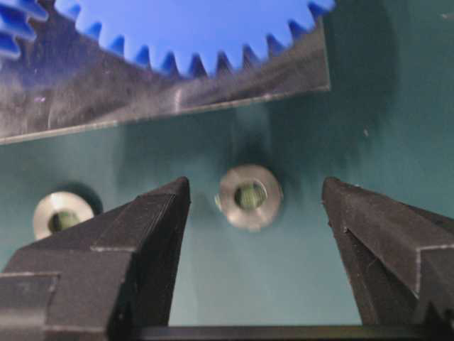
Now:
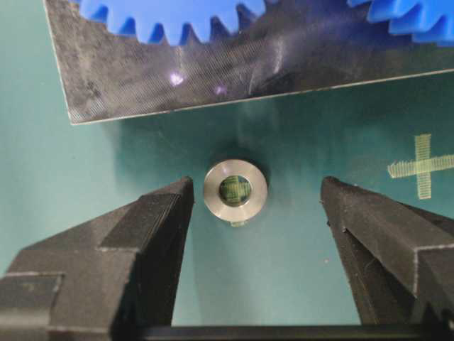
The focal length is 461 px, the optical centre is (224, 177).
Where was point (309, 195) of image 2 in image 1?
hidden
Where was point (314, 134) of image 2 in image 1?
[141, 169]
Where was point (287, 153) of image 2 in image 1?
[117, 188]
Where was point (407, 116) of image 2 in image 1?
[228, 151]
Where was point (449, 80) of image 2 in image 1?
[263, 117]
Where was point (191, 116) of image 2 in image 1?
[23, 152]
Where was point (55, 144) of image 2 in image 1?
out of view
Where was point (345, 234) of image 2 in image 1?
on the gripper
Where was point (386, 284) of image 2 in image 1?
on the gripper
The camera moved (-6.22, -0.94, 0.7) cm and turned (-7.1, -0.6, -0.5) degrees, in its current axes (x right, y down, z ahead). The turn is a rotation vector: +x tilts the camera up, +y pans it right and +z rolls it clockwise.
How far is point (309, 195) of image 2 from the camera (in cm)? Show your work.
Same point in image 1: hidden, so can't triangulate
Depth: about 17.4 cm
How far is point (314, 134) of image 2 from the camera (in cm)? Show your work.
Same point in image 1: (141, 169)
Lens distortion: small
Without the rotation = (141, 169) rotated by (7.1, 0.6, 0.5) degrees = (146, 111)
Parallax in x = 146 - 314 = -168 px
Pixels from centre = 146 - 224 = -78 px
Depth = (focal length * move right - pixels from centre * move ahead) / parallax = (461 * (-6.22) - (-78) * 0.7) / (-168) = (-2867.42 - (-54.6)) / (-168) = -2812.82 / (-168) = 16.7 cm
